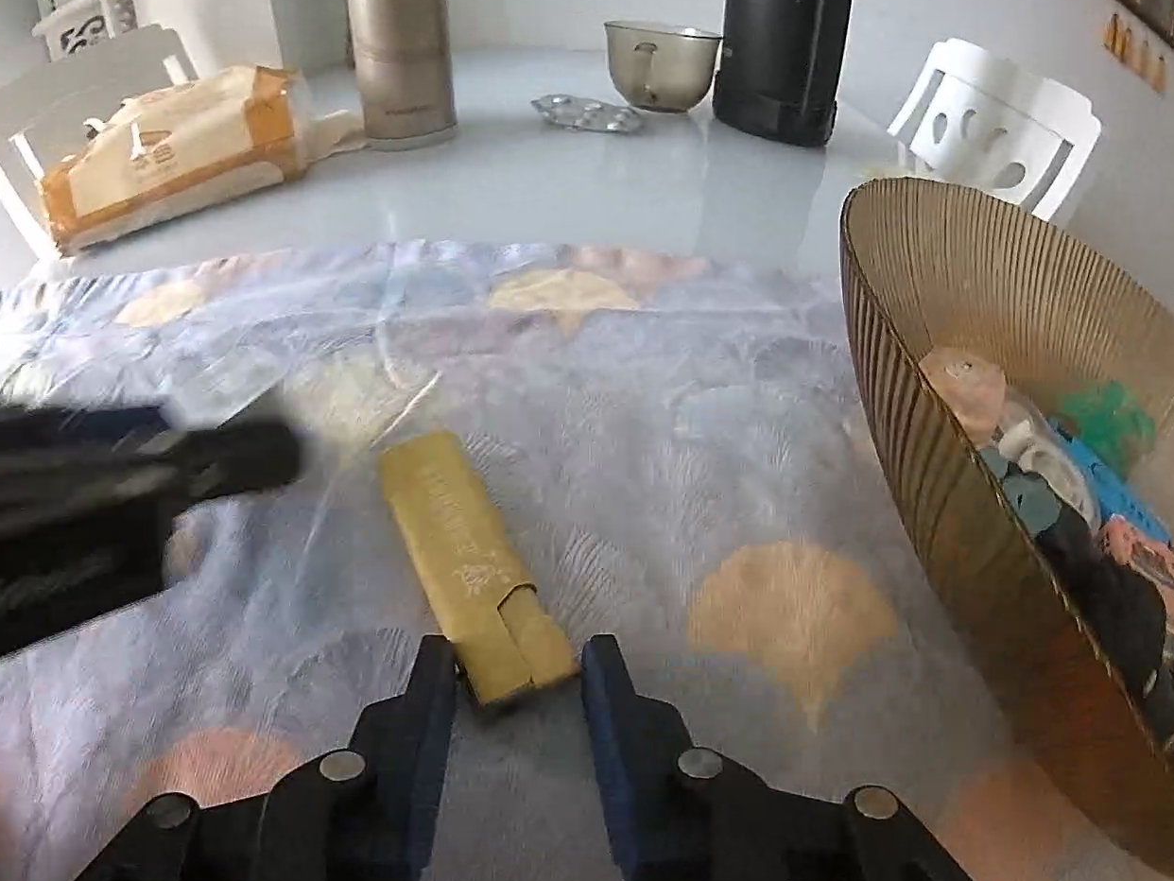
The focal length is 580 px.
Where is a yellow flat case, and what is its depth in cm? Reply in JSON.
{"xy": [473, 572], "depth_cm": 13.1}
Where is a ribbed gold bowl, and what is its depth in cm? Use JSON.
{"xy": [910, 327], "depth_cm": 16.0}
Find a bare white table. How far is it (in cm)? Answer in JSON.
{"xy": [599, 183], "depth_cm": 29.6}
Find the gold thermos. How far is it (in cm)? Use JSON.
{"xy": [401, 22], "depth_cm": 28.1}
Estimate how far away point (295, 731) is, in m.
0.119
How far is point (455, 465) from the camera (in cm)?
15.0
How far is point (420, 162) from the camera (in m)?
0.328
